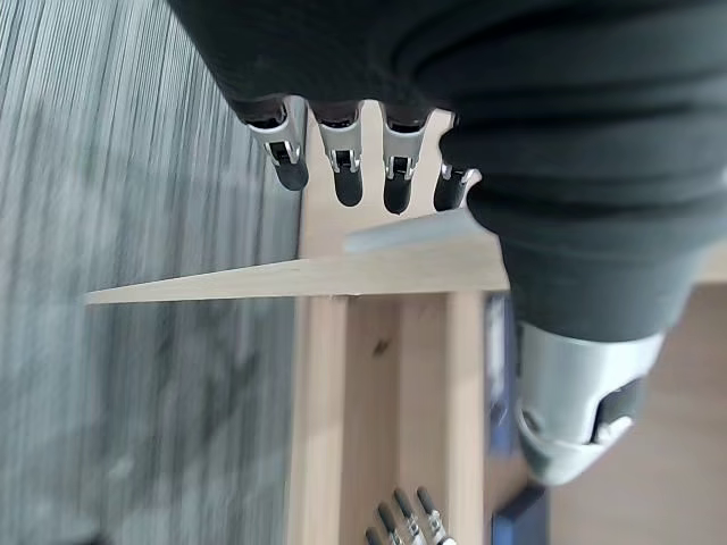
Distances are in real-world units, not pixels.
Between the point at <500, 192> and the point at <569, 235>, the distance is 15 mm.
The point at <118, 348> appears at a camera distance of 590 mm.
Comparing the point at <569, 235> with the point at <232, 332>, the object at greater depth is the point at <232, 332>.
